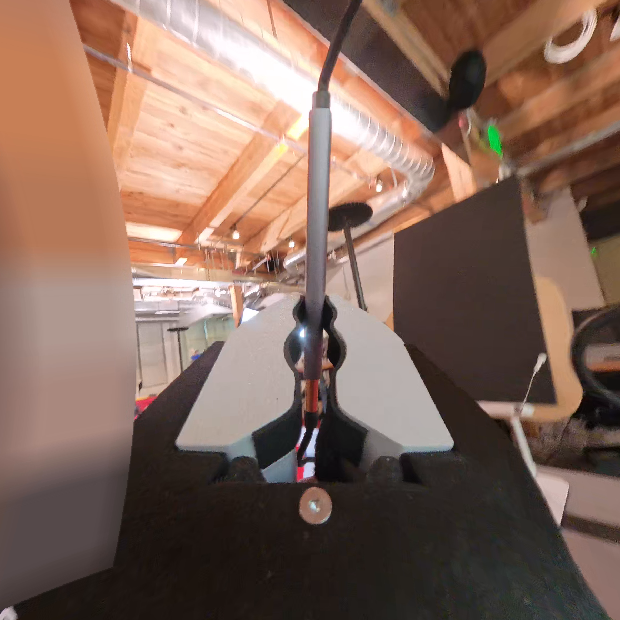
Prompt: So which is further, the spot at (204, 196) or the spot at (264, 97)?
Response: Looks like the spot at (204, 196).

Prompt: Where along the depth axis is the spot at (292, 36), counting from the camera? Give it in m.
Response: It's 2.21m away.

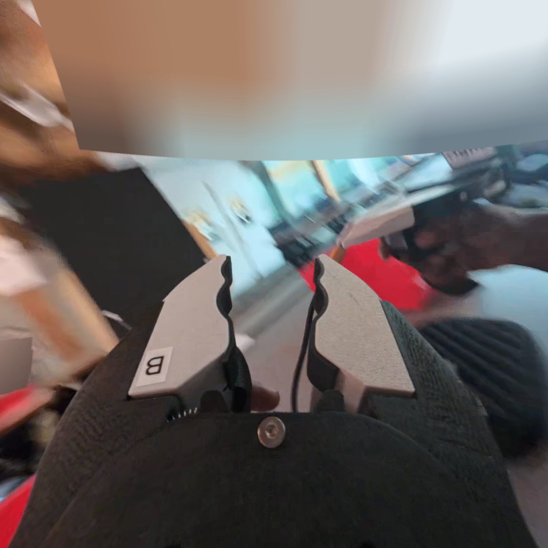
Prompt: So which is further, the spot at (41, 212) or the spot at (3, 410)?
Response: Looks like the spot at (3, 410).

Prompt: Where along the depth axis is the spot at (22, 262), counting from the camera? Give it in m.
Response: It's 2.02m away.

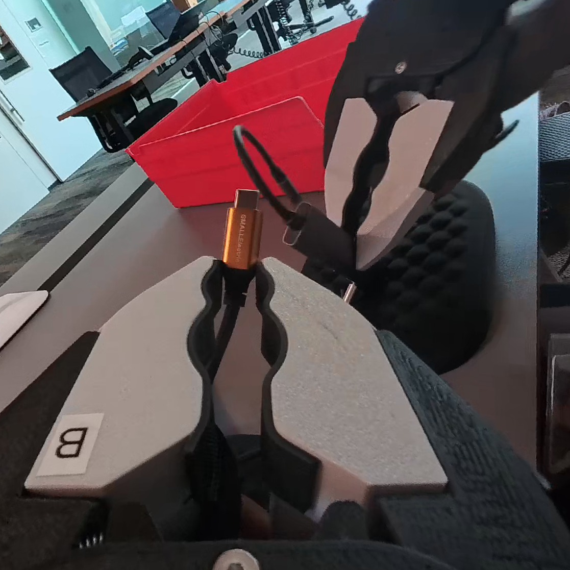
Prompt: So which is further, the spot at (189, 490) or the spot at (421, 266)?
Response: Looks like the spot at (421, 266).

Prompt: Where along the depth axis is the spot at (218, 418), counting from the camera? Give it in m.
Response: It's 0.26m away.

